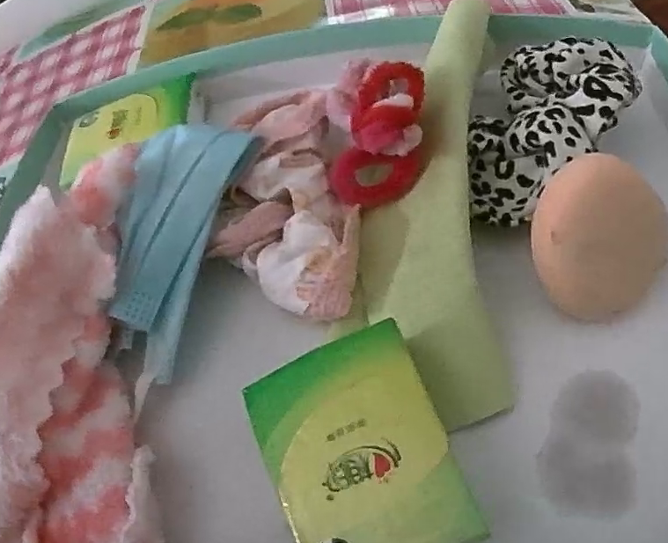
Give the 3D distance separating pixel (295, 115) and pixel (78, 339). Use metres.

About 0.104 metres.

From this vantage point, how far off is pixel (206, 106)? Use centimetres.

About 24.7 centimetres.

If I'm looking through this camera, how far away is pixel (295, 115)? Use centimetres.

About 19.0 centimetres.

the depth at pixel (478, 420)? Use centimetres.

About 14.4 centimetres.

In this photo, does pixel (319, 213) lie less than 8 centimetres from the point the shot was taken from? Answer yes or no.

No.

